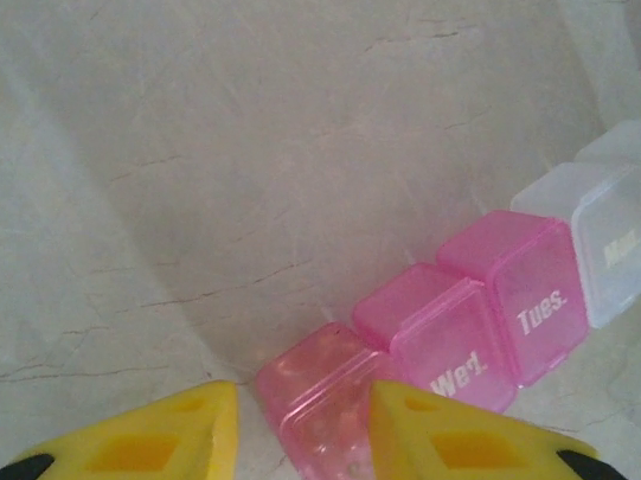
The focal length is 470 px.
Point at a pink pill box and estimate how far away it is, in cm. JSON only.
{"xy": [518, 254], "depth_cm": 11.3}
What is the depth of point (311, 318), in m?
0.123
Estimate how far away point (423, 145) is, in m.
0.135
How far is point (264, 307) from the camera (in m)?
0.119
